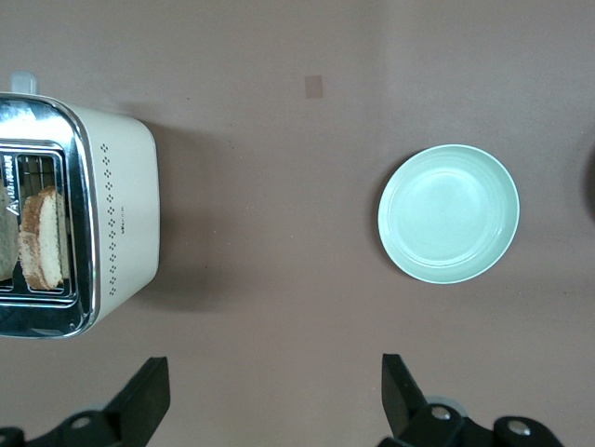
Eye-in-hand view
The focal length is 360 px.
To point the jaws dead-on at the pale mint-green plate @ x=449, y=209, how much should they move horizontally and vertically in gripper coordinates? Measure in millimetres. 226 mm right, then 56 mm up
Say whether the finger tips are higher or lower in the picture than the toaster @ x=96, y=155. lower
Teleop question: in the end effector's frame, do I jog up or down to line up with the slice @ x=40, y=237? up
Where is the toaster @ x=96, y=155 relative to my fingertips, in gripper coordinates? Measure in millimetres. 195 mm left, then 116 mm up, then 206 mm forward
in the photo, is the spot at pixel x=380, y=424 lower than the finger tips yes
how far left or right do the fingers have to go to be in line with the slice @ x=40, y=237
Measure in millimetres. 246 mm left
